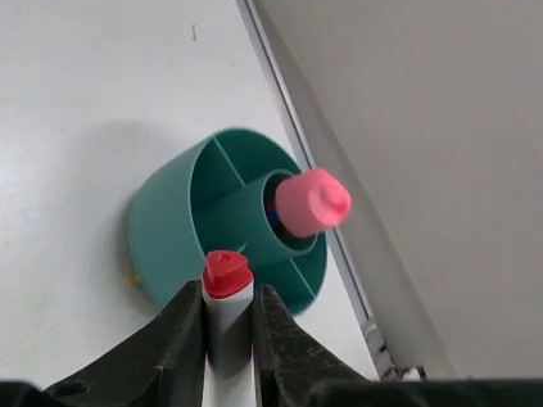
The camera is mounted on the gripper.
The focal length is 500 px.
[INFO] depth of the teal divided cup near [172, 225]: 33.1cm.
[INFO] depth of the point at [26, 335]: 31.1cm.
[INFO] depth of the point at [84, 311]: 34.6cm.
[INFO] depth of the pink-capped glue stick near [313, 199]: 33.0cm.
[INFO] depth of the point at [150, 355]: 8.9cm.
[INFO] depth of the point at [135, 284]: 38.4cm.
